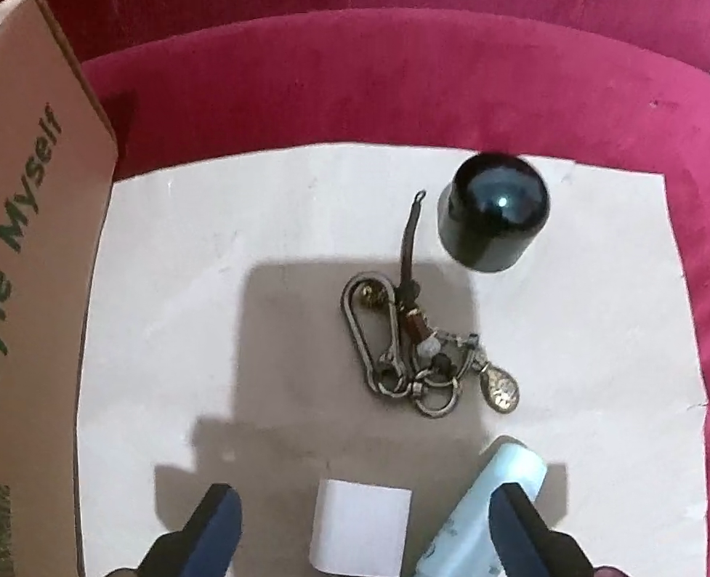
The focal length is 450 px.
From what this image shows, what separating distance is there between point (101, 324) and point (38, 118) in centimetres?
9.5

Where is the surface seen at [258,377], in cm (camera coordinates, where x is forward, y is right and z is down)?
(16.2, -3.6, 3.2)

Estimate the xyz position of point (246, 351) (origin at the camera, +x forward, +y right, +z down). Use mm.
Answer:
(166, -41, 23)

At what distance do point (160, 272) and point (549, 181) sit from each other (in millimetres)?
179

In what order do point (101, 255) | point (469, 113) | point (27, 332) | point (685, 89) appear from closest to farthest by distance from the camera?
point (27, 332) < point (101, 255) < point (469, 113) < point (685, 89)

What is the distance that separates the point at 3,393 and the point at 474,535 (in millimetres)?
162

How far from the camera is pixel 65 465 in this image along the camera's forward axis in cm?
14.0

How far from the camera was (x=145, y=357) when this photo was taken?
16.7cm

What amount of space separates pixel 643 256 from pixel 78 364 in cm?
25.8

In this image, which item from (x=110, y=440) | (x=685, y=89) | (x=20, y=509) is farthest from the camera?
(x=685, y=89)

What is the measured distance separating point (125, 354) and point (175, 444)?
4.5 centimetres

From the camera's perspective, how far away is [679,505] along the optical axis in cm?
13.4

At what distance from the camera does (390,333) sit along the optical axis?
163mm

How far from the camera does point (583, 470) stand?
0.471 feet

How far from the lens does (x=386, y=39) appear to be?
257 mm

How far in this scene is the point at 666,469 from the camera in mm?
141

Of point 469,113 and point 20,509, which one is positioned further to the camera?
point 469,113

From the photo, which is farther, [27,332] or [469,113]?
[469,113]

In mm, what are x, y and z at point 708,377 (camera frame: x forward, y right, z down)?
(157, 164, 33)

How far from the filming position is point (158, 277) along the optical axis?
0.595ft

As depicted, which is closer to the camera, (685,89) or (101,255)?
(101,255)

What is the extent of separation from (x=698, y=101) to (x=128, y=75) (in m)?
0.410

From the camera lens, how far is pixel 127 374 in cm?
16.4
